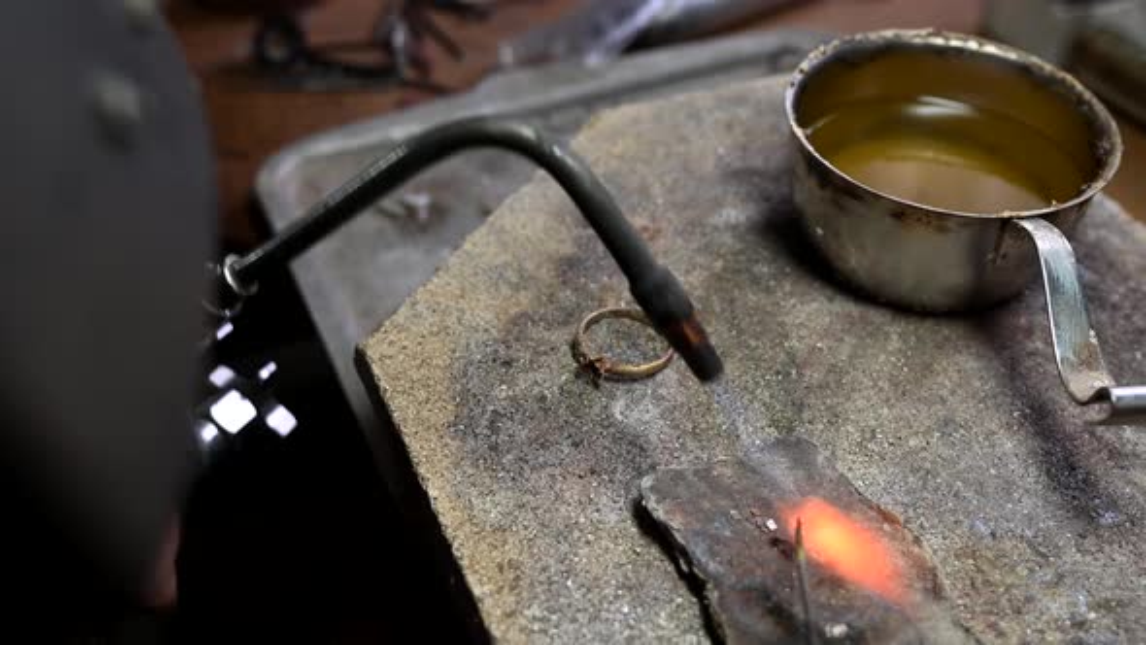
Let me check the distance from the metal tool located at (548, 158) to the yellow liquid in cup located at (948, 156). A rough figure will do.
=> approx 12 cm
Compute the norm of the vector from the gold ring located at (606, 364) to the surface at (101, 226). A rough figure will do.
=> approx 15 cm
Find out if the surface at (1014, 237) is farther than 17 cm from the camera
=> Yes
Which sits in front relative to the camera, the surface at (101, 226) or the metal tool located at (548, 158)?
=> I'd say the surface at (101, 226).
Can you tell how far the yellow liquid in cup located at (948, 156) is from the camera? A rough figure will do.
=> Maybe 39 cm.
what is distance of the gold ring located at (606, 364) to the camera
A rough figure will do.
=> I'd estimate 35 cm.
